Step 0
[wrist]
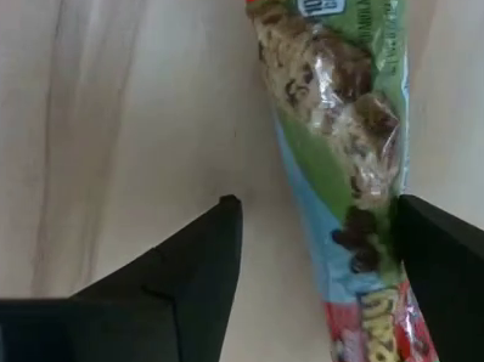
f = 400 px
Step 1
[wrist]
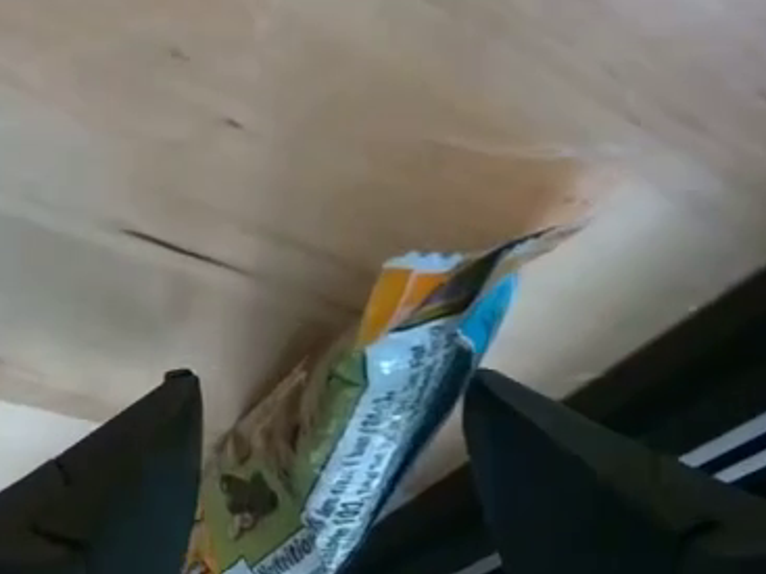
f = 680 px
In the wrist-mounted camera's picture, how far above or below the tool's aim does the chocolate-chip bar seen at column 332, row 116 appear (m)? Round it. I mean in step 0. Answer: About 0.03 m up.
